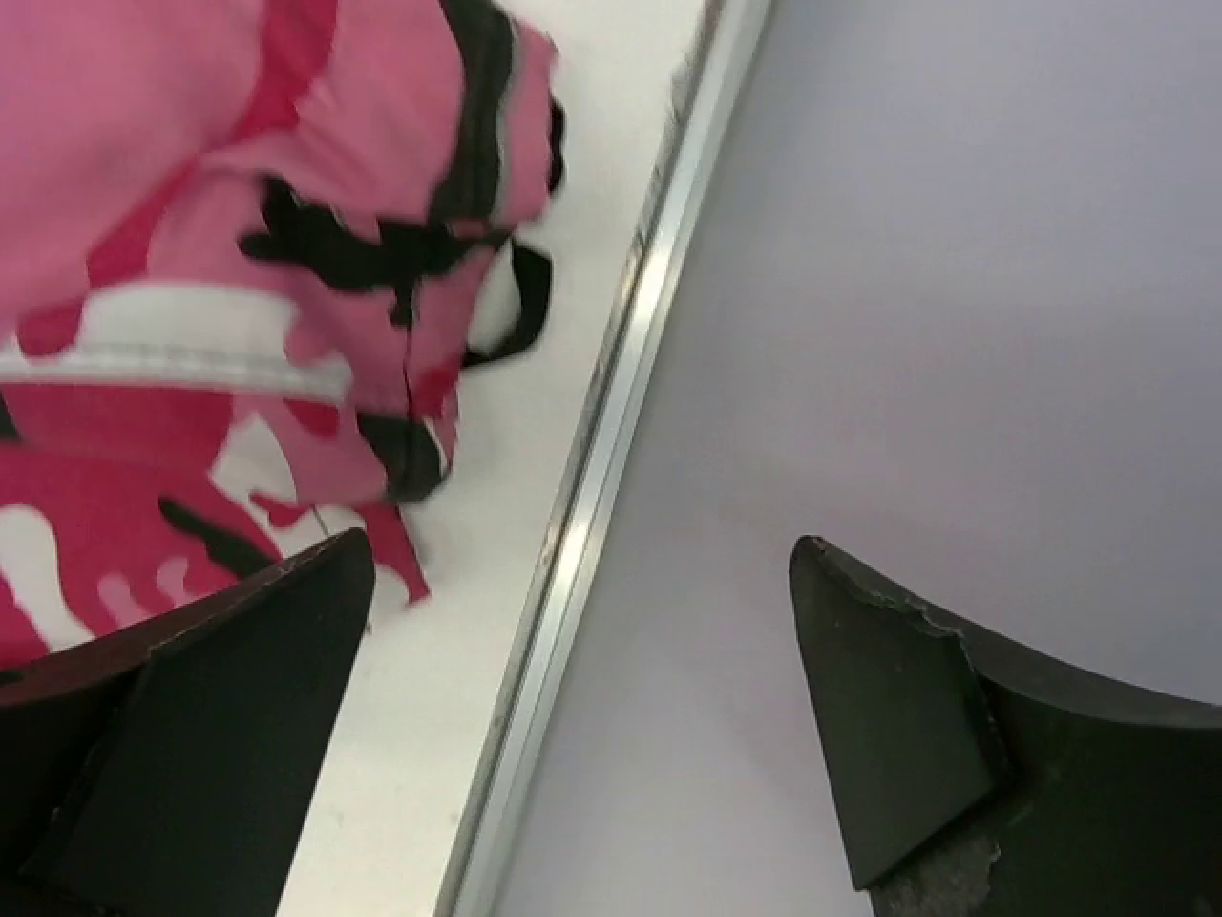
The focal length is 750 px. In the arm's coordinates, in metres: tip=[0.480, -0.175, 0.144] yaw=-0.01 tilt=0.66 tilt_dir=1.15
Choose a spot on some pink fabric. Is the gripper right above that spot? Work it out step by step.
Pink fabric: at (155, 113)
Going straight down, the gripper lands at: (483, 411)
Offset right in the picture ≈ -0.092 m
Offset up in the picture ≈ 0.093 m
Picture right, in the arm's axes = (cos(yaw), sin(yaw)) = (cos(-0.01), sin(-0.01)) = (1.000, -0.010)
Picture up, in the arm's axes = (-sin(yaw), cos(yaw)) = (0.010, 1.000)
Move = offset right · picture right + offset up · picture up = -0.092 · (1.000, -0.010) + 0.093 · (0.010, 1.000) = (-0.091, 0.094) m
Goal = tip + move = (0.480, -0.175) + (-0.091, 0.094) = (0.389, -0.081) m
Distance to move = √((-0.091)² + 0.094²) = 0.131 m
Lined up (within 0.02 m)? 0.131 ≥ 0.02, so no
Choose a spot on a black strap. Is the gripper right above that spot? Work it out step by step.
Black strap: at (531, 266)
Going straight down, the gripper lands at: (483, 411)
Offset right in the picture ≈ 0.017 m
Offset up in the picture ≈ 0.051 m
Picture right, in the arm's axes = (cos(yaw), sin(yaw)) = (cos(-0.01), sin(-0.01)) = (1.000, -0.010)
Picture up, in the arm's axes = (-sin(yaw), cos(yaw)) = (0.010, 1.000)
Move = offset right · picture right + offset up · picture up = 0.017 · (1.000, -0.010) + 0.051 · (0.010, 1.000) = (0.018, 0.051) m
Goal = tip + move = (0.480, -0.175) + (0.018, 0.051) = (0.498, -0.124) m
Distance to move = √(0.018² + 0.051²) = 0.054 m
Lined up (within 0.02 m)? 0.054 ≥ 0.02, so no
